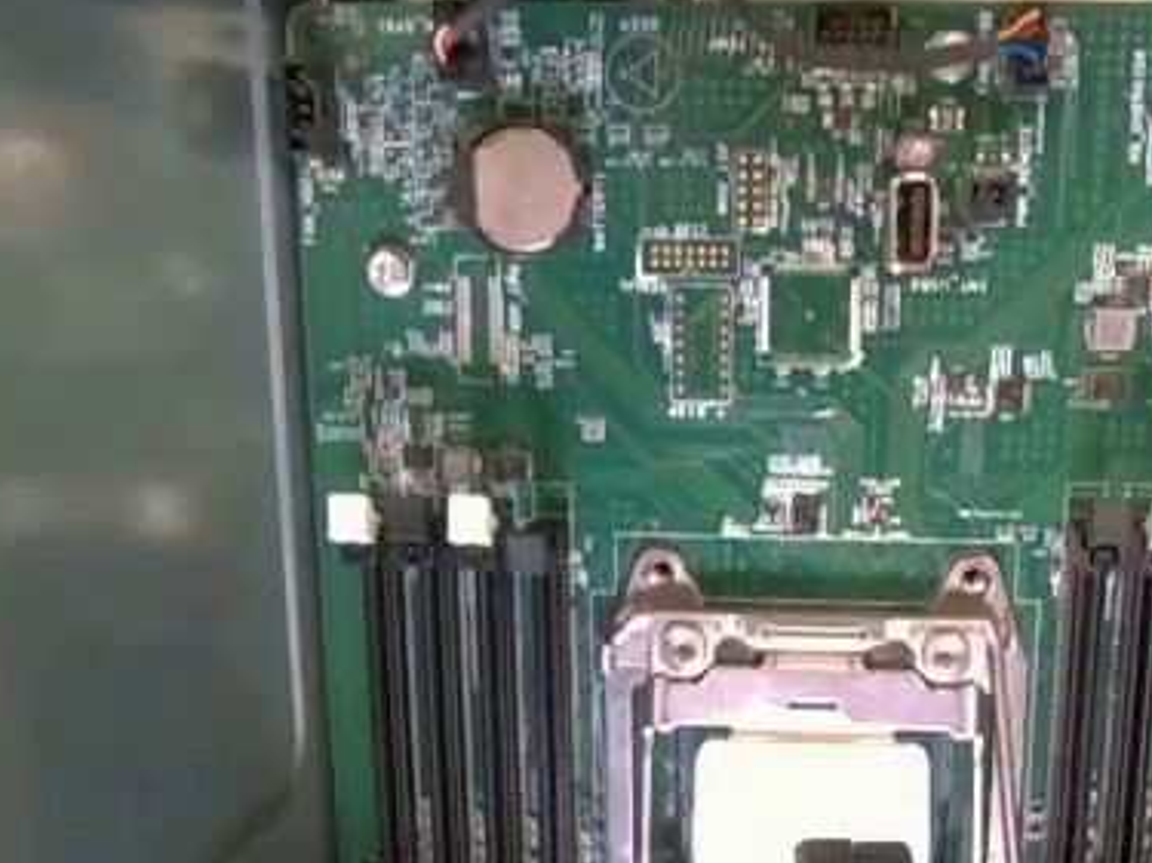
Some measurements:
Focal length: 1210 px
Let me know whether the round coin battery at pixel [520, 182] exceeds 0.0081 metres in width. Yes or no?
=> yes
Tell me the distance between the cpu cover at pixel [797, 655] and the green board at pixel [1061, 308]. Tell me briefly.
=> Roughly 0.074 metres in a straight line.
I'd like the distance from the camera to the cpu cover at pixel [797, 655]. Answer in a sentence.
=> I'd say 0.213 metres.
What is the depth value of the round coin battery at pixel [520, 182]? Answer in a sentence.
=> The round coin battery at pixel [520, 182] sits about 0.198 metres away.
